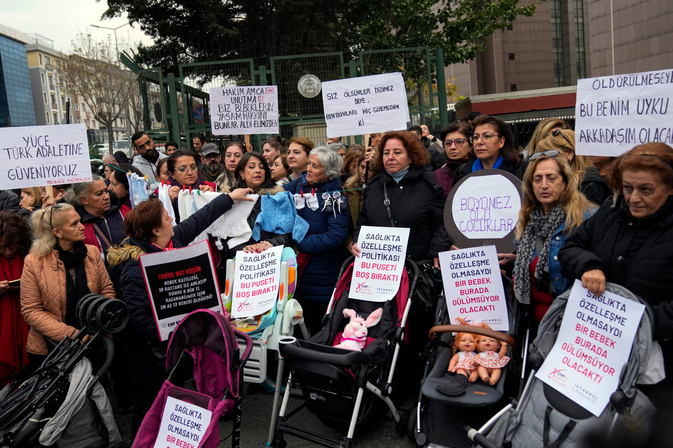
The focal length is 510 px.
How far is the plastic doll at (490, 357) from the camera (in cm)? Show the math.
Endpoints: (490, 336), (490, 385)
Actual size ≈ 30.2 cm
Size in the image = 385 − 336 = 49 px
Depth = focal length × actual size / size in the image = 510 × 30.2 / 49 = 314.3 cm
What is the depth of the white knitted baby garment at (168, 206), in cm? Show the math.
Endpoints: (166, 184), (173, 225)
Actual size ≈ 40.0 cm
Size in the image = √((173 − 166)² + (225 − 184)²) = 42 px
Depth = focal length × actual size / size in the image = 510 × 40.0 / 42 = 485.7 cm
